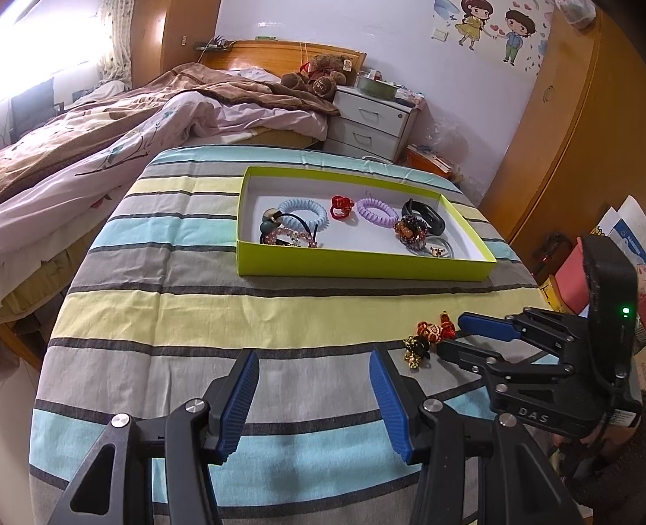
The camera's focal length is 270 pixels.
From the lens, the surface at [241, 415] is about 8.0 cm away.
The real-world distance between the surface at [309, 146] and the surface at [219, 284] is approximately 127.3 cm.
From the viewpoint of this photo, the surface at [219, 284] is 19.7 cm away.
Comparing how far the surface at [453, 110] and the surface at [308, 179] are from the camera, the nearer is the surface at [308, 179].
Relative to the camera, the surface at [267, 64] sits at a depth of 157.4 cm.
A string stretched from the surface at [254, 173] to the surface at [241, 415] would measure 28.0 cm.
